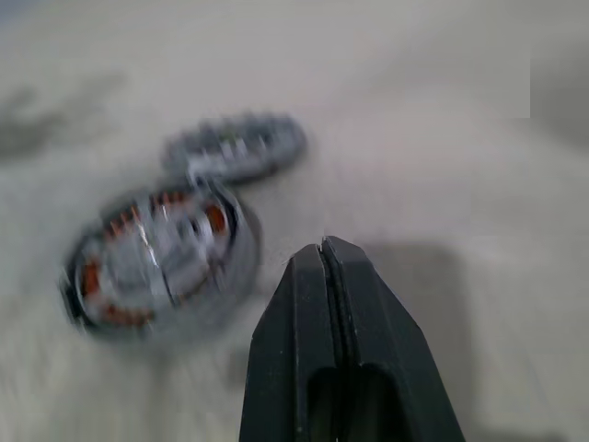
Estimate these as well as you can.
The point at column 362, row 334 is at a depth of 63 millimetres.
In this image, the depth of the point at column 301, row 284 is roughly 73 millimetres.
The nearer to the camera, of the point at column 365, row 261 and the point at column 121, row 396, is the point at column 365, row 261.
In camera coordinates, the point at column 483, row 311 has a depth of 131 millimetres.
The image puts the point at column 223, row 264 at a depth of 158 millimetres.
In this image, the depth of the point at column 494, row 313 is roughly 130 millimetres.
